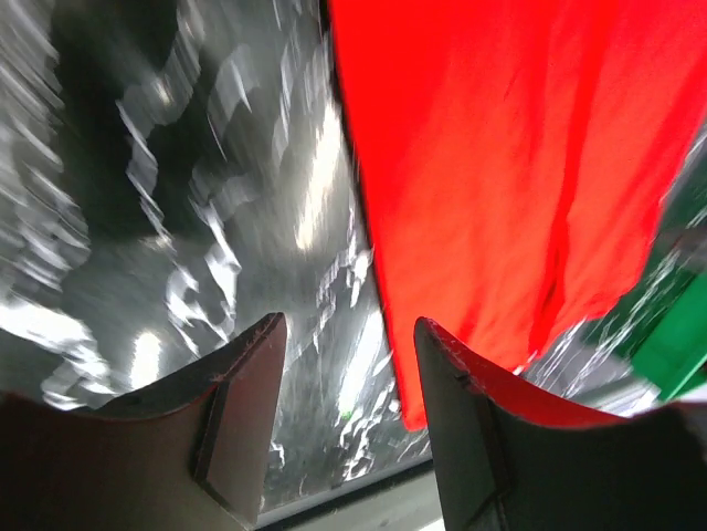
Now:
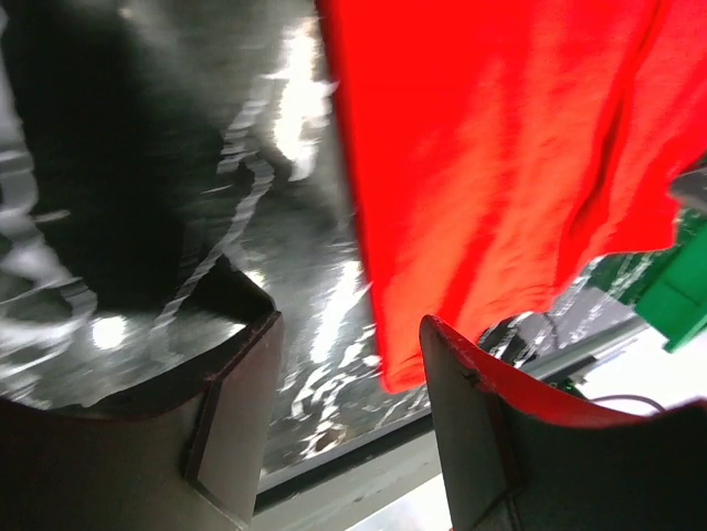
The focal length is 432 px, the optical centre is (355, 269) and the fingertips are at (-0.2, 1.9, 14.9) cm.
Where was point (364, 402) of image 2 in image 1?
[389, 437]
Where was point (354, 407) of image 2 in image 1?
[381, 442]
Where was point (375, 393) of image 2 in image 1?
[397, 430]
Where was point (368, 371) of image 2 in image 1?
[392, 414]
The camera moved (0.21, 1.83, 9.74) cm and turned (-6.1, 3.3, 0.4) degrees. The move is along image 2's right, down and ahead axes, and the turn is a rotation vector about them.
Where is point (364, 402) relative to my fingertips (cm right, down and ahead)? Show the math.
Match in image 1: (389, 437)
Lens distortion: small, but there's too little parallax to triangulate reliably
Depth ≈ 24.1 cm
Right of the camera = (x − centre x) × depth / focal length = (364 − 355) × 24.1 / 432 = 0.5 cm
Down from the camera = (y − centre y) × depth / focal length = (402 − 269) × 24.1 / 432 = 7.4 cm
Offset = (right, down, depth) − fingertips = (0.5, 7.4, 24.1) − (-0.2, 1.9, 14.9) = (0.7, 5.5, 9.2) cm
Between the fingers? no
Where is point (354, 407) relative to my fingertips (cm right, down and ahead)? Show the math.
Match in image 1: (381, 442)
Lens distortion: small
With the camera's turn undone = (381, 442) rotated by (6.1, -3.3, -0.4) degrees = (357, 390)
Disparity in y = 390 − 407 = -17 px
Pixels from centre = 390 − 269 = 121 px
Depth = (focal length × move down − pixels from centre × move ahead) / disparity = (432 × 1.83 − 121 × 9.74) / (-17) = (790.56 − 1178.54) / (-17) = -387.98 / (-17) = 22.8 cm
Right of the camera = (x − centre x) × depth / focal length = (354 − 355) × 22.8 / 432 = -0.1 cm
Down from the camera = (y − centre y) × depth / focal length = (407 − 269) × 22.8 / 432 = 7.3 cm
Offset = (right, down, depth) − fingertips = (-0.1, 7.3, 22.8) − (-0.2, 1.9, 14.9) = (0.1, 5.4, 7.9) cm
Between the fingers? no
